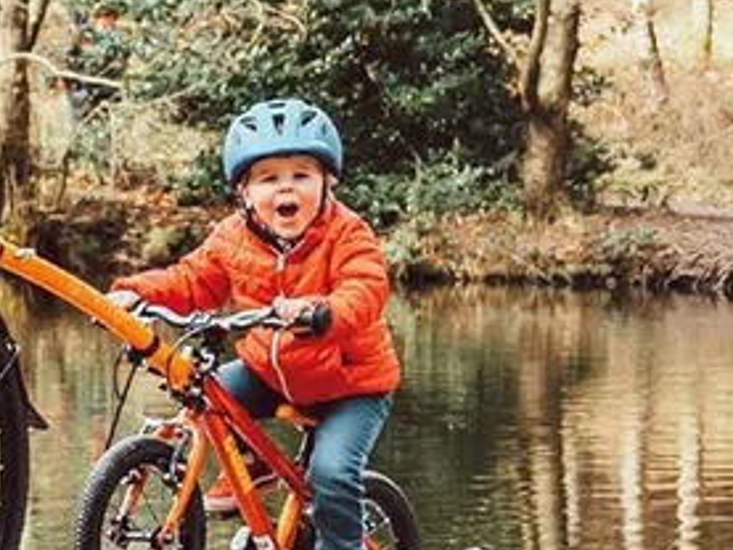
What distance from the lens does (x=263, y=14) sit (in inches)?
1042

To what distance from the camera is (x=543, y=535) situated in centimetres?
1148

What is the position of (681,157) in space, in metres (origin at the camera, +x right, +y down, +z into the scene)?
(3.22, -1.20, 31.47)

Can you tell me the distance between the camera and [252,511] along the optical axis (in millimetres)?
6098

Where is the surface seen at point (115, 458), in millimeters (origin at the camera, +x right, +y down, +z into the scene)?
(-493, 361, 6037)

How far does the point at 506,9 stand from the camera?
2922cm

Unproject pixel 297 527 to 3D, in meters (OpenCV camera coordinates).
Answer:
(-0.14, 0.52, 6.28)

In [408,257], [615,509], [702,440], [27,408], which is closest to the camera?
[27,408]

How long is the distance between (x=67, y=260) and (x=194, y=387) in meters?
22.1

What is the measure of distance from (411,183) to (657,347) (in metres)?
7.52

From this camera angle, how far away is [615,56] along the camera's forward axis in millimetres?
36792

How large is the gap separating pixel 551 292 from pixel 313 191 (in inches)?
825

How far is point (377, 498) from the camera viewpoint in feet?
21.1

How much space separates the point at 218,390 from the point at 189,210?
23.0m

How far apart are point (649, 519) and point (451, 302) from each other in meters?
13.6

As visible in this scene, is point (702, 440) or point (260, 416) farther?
point (702, 440)

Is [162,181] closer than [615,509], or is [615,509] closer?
[615,509]

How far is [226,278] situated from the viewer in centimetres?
629

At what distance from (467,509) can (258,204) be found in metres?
6.17

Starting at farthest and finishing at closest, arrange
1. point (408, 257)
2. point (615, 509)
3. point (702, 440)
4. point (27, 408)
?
point (408, 257) → point (702, 440) → point (615, 509) → point (27, 408)

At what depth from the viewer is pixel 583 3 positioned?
2913 centimetres

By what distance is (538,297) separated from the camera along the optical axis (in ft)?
86.7

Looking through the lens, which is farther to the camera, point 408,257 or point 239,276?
point 408,257
